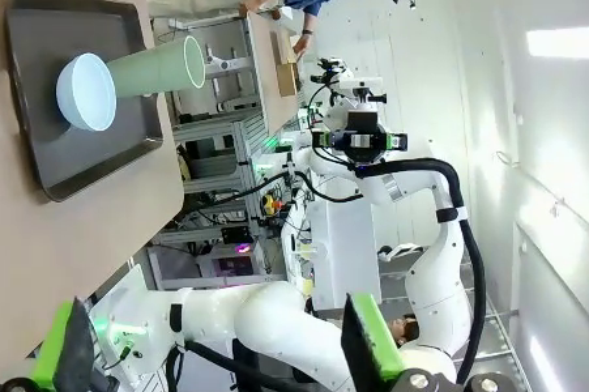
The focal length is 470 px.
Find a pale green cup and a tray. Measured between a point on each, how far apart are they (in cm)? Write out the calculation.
Pale green cup: pixel (170, 67), depth ≈ 72.7 cm
Tray: pixel (50, 28), depth ≈ 64.1 cm
Gap in the image plane ≈ 17.9 cm
Depth gap = 72.7 − 64.1 = 8.6 cm
Distance = √(gap in the image plane² + depth gap²) = √(17.9² + 8.6²) = 19.9 cm
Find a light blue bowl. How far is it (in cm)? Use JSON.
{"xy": [85, 90], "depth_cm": 62.7}
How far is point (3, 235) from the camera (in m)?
0.513
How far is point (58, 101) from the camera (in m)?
0.633
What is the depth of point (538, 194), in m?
3.210
